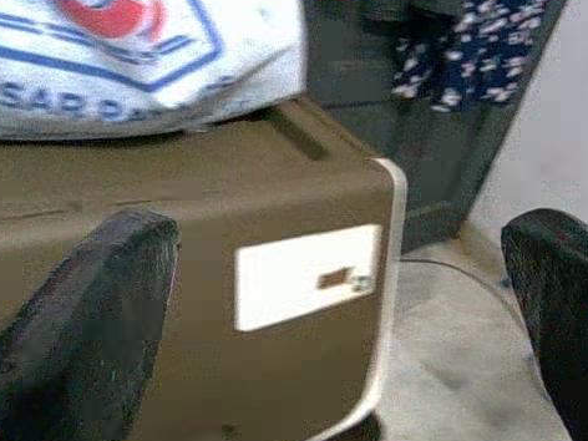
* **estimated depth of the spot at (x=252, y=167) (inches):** 12.9
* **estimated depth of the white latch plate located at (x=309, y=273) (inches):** 11.8
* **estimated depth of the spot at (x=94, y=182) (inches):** 11.1
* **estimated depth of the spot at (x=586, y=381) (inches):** 3.0
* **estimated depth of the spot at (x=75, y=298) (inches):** 2.6
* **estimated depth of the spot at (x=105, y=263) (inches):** 2.9
